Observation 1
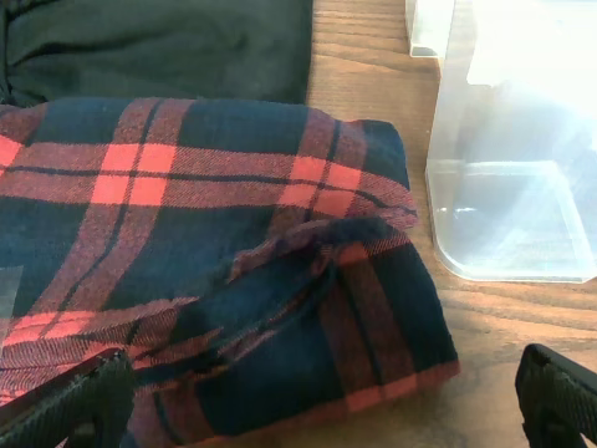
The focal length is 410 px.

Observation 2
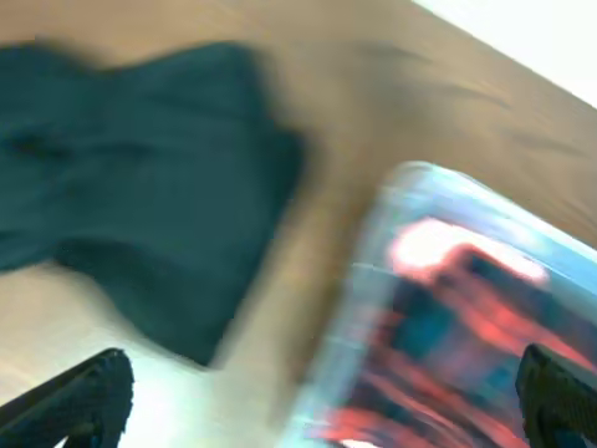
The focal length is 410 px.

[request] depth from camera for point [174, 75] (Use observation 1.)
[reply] Approx. 23.5 centimeters
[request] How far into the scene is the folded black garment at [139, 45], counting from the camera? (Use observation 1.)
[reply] Approx. 23.8 centimeters
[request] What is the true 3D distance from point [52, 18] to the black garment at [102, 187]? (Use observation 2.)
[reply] Approx. 19.4 centimeters
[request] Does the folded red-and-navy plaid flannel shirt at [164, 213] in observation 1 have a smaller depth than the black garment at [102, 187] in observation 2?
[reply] Yes
